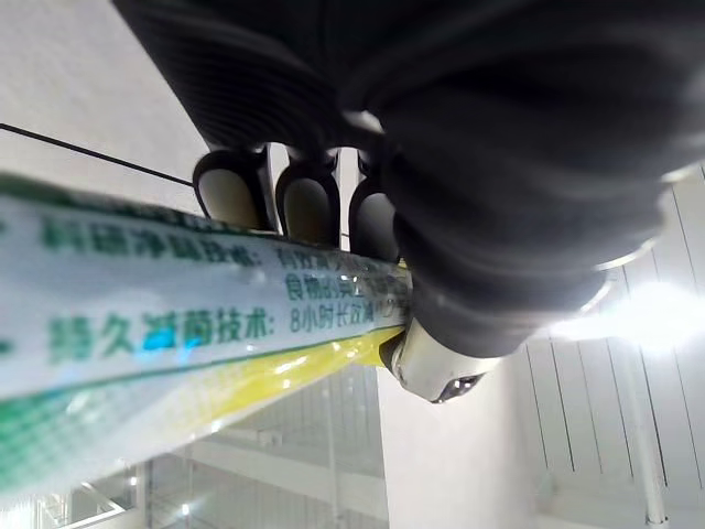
### How far away does point [267, 223] sit from the point where this was shot? [cm] Digits only.
10.9

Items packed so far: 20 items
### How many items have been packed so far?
So far, 20 items have been packed.

### Say how far point [321, 362] is from the green-and-white toothpaste tube @ [165, 319]. [cm] Digits only.
3.8

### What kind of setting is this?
It is a brightly lit indoor space with a pale, panelled ceiling.

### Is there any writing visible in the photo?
Yes, green Chinese characters.

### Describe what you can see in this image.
A black robotic hand with pale fingertip pads is holding a white, green and yellow package printed with green Chinese text. The package stretches in from the left side of the view. Behind it are pale panels, a ceiling with thin dark lines and a bright light on the right.

### Is the gap between the camera and point [424, 219] smaller than 4 centimetres?
No

### I'd like the distance from the camera to the green-and-white toothpaste tube @ [165, 319]. [cm] Digits only.
4.6

